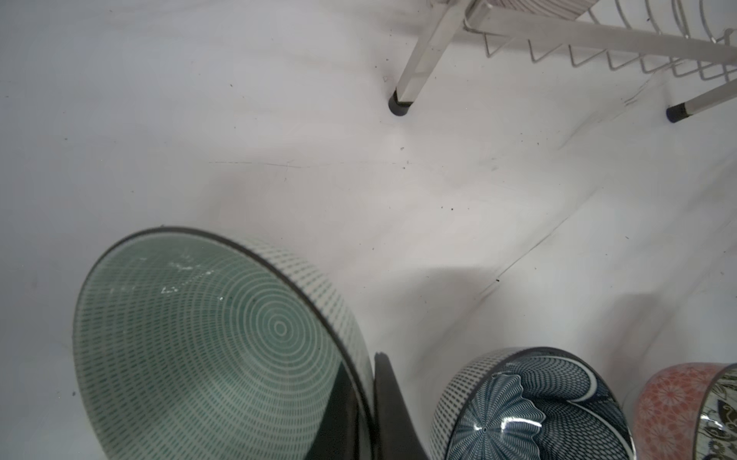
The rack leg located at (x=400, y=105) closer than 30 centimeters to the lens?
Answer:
yes
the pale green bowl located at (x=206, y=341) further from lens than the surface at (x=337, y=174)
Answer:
no
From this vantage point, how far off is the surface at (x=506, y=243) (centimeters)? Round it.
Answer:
20
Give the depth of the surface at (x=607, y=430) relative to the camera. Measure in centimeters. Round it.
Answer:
14
